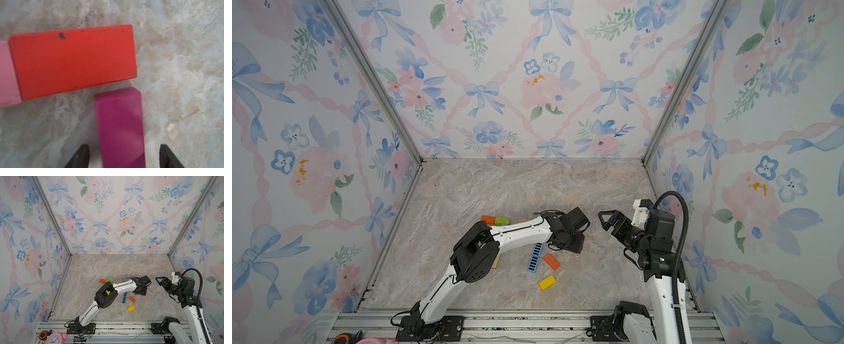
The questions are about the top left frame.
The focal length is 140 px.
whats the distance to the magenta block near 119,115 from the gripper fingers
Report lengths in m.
0.025
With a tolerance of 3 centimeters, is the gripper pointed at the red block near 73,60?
No.
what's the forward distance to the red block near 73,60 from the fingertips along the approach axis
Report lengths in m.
0.007
